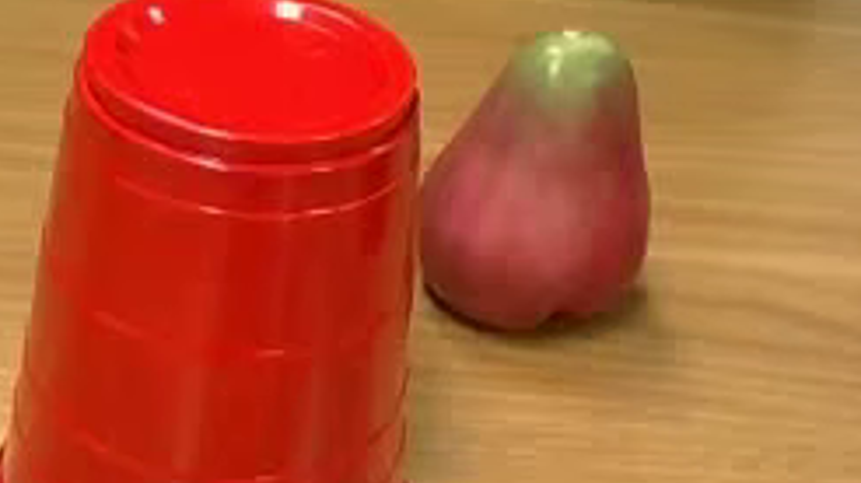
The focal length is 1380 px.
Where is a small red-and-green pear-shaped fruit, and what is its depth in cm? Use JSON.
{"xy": [540, 194], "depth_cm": 34.2}
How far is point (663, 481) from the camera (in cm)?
32.5
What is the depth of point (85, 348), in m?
0.247
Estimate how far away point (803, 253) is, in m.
0.417
